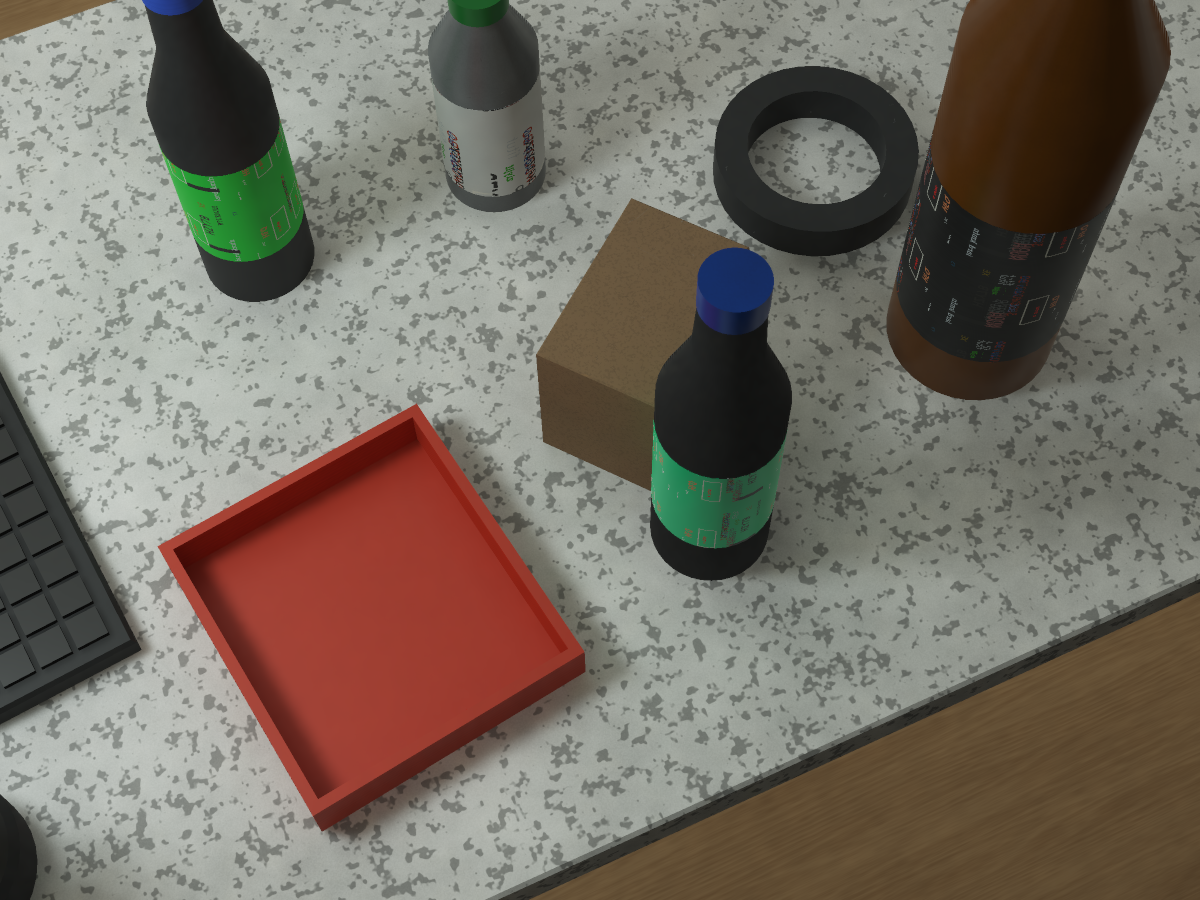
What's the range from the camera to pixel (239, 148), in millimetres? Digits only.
862

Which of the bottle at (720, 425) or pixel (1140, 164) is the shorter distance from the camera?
bottle at (720, 425)

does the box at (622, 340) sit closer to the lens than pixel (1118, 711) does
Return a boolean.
True

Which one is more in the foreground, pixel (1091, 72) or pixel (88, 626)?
pixel (1091, 72)

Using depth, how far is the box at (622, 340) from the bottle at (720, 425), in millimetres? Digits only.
108

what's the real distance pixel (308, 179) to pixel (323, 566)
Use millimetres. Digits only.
238

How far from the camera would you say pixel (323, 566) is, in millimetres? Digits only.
902

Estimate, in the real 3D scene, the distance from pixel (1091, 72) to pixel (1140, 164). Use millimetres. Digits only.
307

